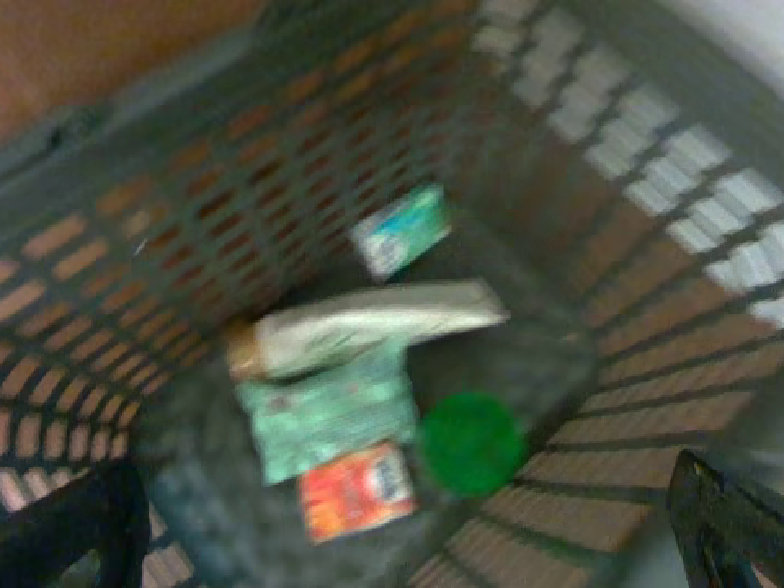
Query: To point the jaws dead-on at the orange packet at 356,492, how much should they move horizontally and vertically in the gripper's own frame?
A: right 4.1 centimetres and down 23.1 centimetres
B: left 4.1 centimetres and down 23.1 centimetres
C: left 4.1 centimetres and up 23.1 centimetres
D: right 4.1 centimetres and up 23.1 centimetres
Result: B
Query: Would a 50 centimetres advance of the TCP along its approach vector fall short of the orange packet at 356,492?
A: No
B: Yes
Result: A
Query: Camera view: the pale green packet at 320,417 left or right of the gripper?
A: right
B: left
Result: B
